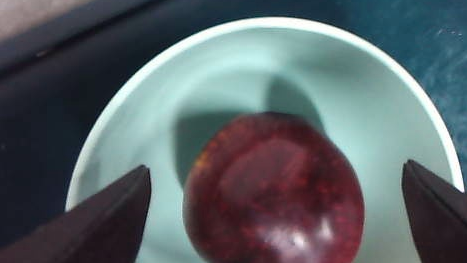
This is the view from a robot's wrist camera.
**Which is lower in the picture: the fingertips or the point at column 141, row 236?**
the point at column 141, row 236

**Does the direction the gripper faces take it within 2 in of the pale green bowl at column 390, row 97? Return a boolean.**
true

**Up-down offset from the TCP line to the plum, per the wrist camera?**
down: 0.6 in

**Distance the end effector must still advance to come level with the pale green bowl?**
1.7 in

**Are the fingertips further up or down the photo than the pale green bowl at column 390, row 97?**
down

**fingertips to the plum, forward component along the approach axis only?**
0.3 in

